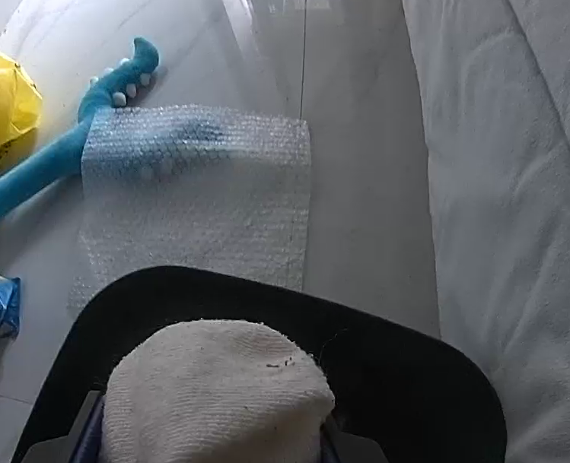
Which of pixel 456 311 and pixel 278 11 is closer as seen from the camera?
pixel 456 311

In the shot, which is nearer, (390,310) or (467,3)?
(467,3)

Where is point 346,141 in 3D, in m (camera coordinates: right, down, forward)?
(0.079, -0.114, 0.582)

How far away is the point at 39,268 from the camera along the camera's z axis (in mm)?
564

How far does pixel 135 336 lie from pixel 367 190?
1.258ft

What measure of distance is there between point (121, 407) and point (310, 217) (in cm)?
45.3

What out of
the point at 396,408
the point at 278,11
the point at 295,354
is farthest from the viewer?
the point at 278,11

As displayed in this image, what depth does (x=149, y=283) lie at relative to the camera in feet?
0.724

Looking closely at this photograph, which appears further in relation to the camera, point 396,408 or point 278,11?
point 278,11

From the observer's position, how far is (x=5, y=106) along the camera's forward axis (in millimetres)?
596

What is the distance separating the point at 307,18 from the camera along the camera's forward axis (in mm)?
702

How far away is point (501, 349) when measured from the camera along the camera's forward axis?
0.161 meters

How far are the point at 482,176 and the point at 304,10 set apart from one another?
0.621 meters

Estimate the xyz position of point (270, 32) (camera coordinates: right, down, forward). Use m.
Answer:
(-0.013, -0.316, 0.698)

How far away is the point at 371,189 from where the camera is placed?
54.6 cm

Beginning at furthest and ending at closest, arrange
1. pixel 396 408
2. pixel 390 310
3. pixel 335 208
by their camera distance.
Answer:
pixel 335 208
pixel 390 310
pixel 396 408

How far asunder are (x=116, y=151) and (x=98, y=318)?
1.317 feet

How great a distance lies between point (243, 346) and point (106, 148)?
0.529 m

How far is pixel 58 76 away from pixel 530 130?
31.61 inches

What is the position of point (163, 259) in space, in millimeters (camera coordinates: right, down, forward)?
(-143, 33, 541)

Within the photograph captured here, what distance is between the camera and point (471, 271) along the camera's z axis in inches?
8.28

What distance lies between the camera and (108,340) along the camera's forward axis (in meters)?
0.216

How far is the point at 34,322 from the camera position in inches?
20.88
